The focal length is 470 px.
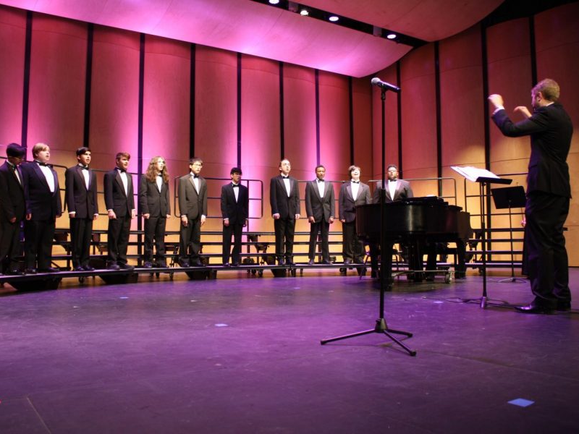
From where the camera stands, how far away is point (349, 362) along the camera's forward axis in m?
1.85

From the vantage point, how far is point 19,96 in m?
7.78

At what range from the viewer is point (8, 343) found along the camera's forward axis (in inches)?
87.9

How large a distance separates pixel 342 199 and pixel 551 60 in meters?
4.87

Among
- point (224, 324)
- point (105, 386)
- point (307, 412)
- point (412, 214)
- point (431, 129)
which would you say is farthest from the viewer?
point (431, 129)

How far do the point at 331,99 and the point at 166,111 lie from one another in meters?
3.79

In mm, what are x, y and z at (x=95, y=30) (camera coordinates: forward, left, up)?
(8390, 3488, 3370)

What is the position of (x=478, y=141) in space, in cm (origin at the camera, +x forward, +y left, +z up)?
(905, -367, 147)

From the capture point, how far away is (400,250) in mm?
8149

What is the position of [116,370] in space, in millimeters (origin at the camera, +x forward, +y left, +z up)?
(1748, 648, -577)

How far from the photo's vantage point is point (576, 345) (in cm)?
211

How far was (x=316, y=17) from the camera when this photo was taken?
859 centimetres

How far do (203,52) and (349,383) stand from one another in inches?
350

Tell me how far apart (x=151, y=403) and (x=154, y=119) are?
813 centimetres

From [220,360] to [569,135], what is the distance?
266 cm

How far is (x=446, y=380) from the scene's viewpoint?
159 centimetres

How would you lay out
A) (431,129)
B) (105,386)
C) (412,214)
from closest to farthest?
(105,386)
(412,214)
(431,129)

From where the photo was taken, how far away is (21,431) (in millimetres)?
1167

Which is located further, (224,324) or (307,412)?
(224,324)

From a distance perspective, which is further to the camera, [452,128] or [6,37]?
[452,128]

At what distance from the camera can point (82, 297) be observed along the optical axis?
4.08 meters

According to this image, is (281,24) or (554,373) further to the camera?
(281,24)

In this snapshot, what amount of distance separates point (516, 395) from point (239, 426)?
0.85 meters
